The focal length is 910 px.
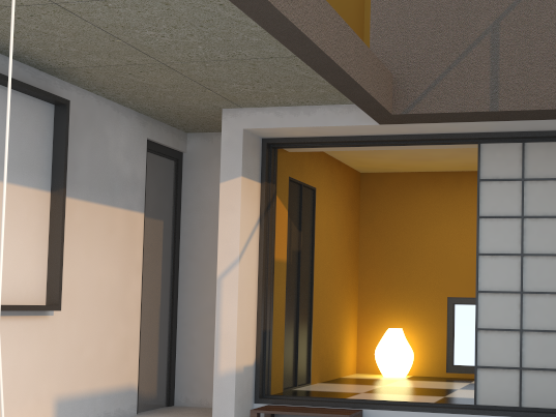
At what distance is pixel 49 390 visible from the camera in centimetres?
568

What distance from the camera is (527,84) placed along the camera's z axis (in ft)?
18.0

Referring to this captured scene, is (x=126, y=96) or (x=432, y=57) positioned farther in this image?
(x=126, y=96)

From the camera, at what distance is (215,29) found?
183 inches

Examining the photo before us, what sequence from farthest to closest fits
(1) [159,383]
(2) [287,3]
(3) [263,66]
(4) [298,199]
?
(4) [298,199], (1) [159,383], (3) [263,66], (2) [287,3]

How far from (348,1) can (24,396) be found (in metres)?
5.21

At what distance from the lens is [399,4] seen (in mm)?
5835

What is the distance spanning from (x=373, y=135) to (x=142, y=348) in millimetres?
2326

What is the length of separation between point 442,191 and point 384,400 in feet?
10.6

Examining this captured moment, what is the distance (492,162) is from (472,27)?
107cm

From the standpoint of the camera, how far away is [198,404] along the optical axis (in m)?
7.23

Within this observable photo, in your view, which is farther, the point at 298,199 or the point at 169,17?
the point at 298,199

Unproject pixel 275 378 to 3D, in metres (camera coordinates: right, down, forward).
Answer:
(-0.02, 1.31, 7.02)

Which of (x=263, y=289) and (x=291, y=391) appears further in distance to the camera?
(x=291, y=391)

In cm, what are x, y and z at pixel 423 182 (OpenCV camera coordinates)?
(148, -26, 918)

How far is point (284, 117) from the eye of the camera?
20.9ft

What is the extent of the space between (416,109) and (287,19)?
77.3 inches

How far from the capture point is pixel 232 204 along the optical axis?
6.43 meters

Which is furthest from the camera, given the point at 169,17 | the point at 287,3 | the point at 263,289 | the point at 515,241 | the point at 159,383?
the point at 159,383

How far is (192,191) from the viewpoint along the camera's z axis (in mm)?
7448

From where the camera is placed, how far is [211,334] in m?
7.26

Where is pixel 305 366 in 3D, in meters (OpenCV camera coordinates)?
(0.24, 1.35, 7.77)

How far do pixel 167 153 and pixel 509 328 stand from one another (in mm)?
2961
